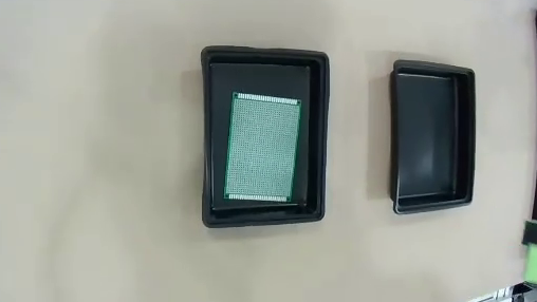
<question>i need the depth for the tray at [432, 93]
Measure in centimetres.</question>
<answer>About 45.7 centimetres.</answer>
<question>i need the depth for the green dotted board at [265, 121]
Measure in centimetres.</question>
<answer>About 42.2 centimetres.</answer>
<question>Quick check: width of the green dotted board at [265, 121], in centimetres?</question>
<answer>Somewhere near 7.9 centimetres.</answer>
